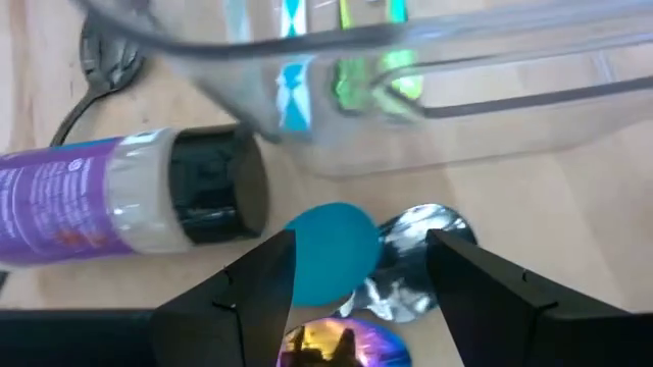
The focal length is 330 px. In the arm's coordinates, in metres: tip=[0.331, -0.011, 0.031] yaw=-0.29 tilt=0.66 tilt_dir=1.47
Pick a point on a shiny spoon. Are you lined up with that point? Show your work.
Shiny spoon: pixel (410, 237)
Spot straight below the gripper: (361, 244)
Error right in the image ≈ 0.018 m
Error up in the image ≈ 0.003 m
Image right, in the arm's axes = (cos(yaw), sin(yaw)) = (cos(-0.29), sin(-0.29)) = (0.958, -0.286)
Image up, in the arm's axes = (-sin(yaw), cos(yaw)) = (0.286, 0.958)
Move = error right × image right + error up × image up = 0.018 × (0.958, -0.286) + 0.003 × (0.286, 0.958) = (0.018, -0.002) m
New position = tip + move = (0.331, -0.011) + (0.018, -0.002) = (0.349, -0.013) m
Distance to move = √(0.018² + (-0.002)²) = 0.018 m
Lined up (within 0.02 m)? 0.018 < 0.02, so yes
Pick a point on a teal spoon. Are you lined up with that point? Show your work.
Teal spoon: pixel (329, 266)
Spot straight below the gripper: (361, 244)
Error right in the image ≈ -0.012 m
Error up in the image ≈ -0.008 m
Image right, in the arm's axes = (cos(yaw), sin(yaw)) = (cos(-0.29), sin(-0.29)) = (0.958, -0.286)
Image up, in the arm's axes = (-sin(yaw), cos(yaw)) = (0.286, 0.958)
Move = error right × image right + error up × image up = -0.012 × (0.958, -0.286) + (-0.008) × (0.286, 0.958) = (-0.014, -0.004) m
New position = tip + move = (0.331, -0.011) + (-0.014, -0.004) = (0.317, -0.015) m
Distance to move = √((-0.014)² + (-0.004)²) = 0.015 m
Lined up (within 0.02 m)? 0.015 < 0.02, so yes
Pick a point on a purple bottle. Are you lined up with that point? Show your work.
Purple bottle: pixel (121, 204)
Spot straight below the gripper: (361, 244)
Error right in the image ≈ -0.077 m
Error up in the image ≈ 0.010 m
Image right, in the arm's axes = (cos(yaw), sin(yaw)) = (cos(-0.29), sin(-0.29)) = (0.958, -0.286)
Image up, in the arm's axes = (-sin(yaw), cos(yaw)) = (0.286, 0.958)
Move = error right × image right + error up × image up = -0.077 × (0.958, -0.286) + 0.010 × (0.286, 0.958) = (-0.071, 0.032) m
New position = tip + move = (0.331, -0.011) + (-0.071, 0.032) = (0.260, 0.021) m
Distance to move = √((-0.071)² + 0.032²) = 0.078 m
Lined up (within 0.02 m)? 0.078 ≥ 0.02, so no
